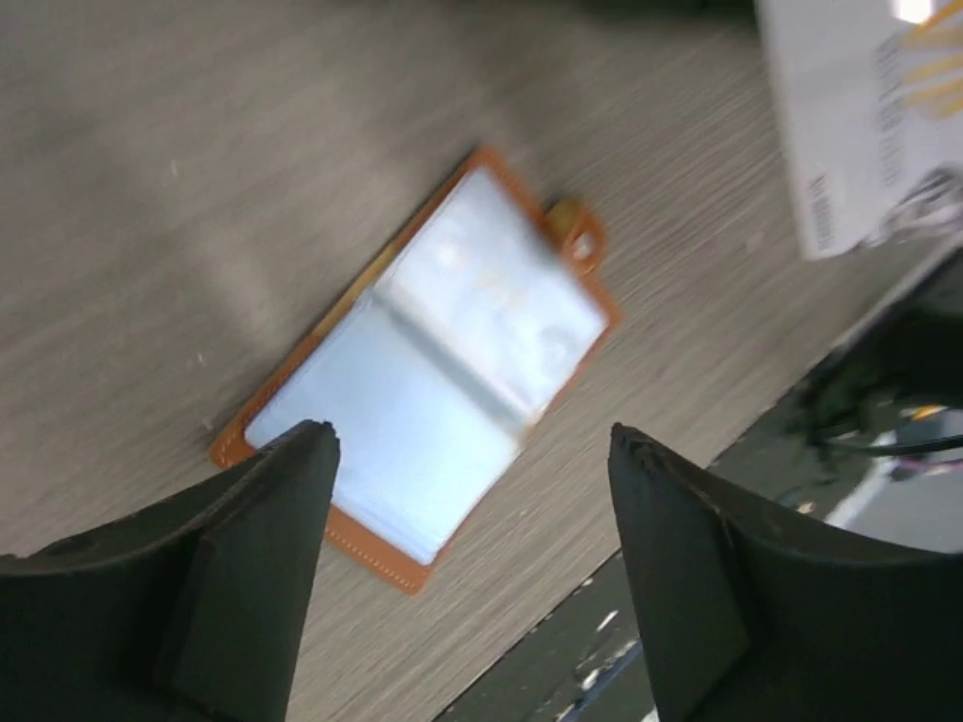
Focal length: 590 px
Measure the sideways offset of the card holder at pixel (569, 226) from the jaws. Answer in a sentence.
The side-to-side move that centers the gripper on the card holder at pixel (569, 226) is 3.9 centimeters to the right.
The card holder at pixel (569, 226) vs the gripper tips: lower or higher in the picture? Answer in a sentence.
The card holder at pixel (569, 226) is higher in the picture.
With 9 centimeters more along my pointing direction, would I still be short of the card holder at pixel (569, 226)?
yes
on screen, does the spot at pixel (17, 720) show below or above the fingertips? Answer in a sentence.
In the image, the spot at pixel (17, 720) is below the fingertips.
